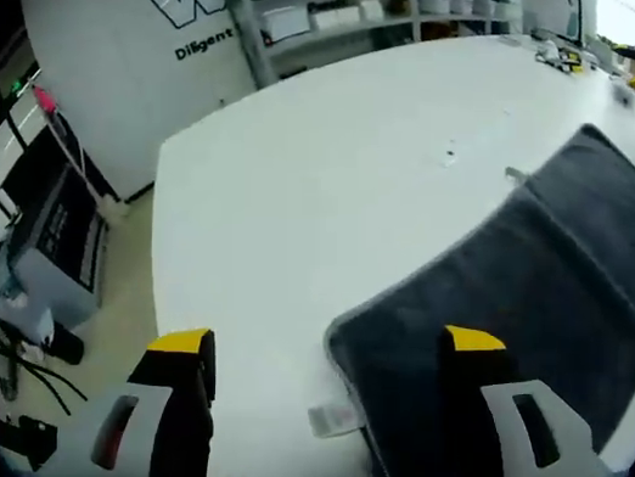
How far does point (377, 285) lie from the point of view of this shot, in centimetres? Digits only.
24.8
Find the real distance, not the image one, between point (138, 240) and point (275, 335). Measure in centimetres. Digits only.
188.2
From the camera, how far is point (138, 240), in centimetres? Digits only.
159.7
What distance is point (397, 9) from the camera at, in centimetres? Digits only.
189.1
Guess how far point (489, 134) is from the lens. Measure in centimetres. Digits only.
34.6
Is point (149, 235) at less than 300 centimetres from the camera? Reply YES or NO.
YES.
